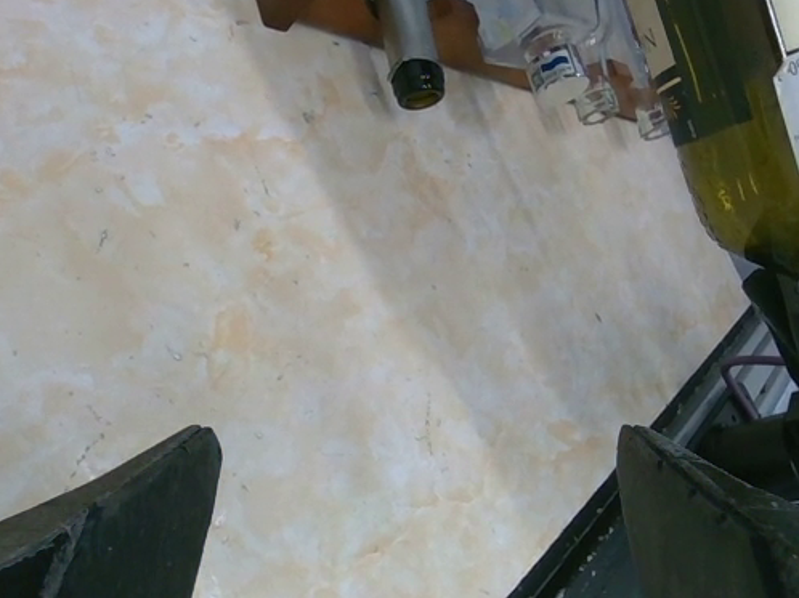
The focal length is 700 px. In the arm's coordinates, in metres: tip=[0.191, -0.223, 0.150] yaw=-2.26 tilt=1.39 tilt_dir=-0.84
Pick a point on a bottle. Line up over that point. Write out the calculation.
Bottle: pixel (737, 26)
Going straight down, the gripper lands at: (173, 546)
Offset right in the image: about 0.126 m
Offset up in the image: about 0.188 m
Image right, in the arm's axes = (cos(yaw), sin(yaw)) = (cos(-2.26), sin(-2.26)) = (-0.636, -0.772)
Image up, in the arm's axes = (-sin(yaw), cos(yaw)) = (0.772, -0.636)
Move = offset right * image right + offset up * image up = 0.126 * (-0.636, -0.772) + 0.188 * (0.772, -0.636) = (0.065, -0.217) m
New position = tip + move = (0.191, -0.223) + (0.065, -0.217) = (0.256, -0.440) m
Length of the move = sqrt(0.065^2 + (-0.217)^2) = 0.227 m
Lined up before moving (within 0.02 m)? 0.227 >= 0.02, so no
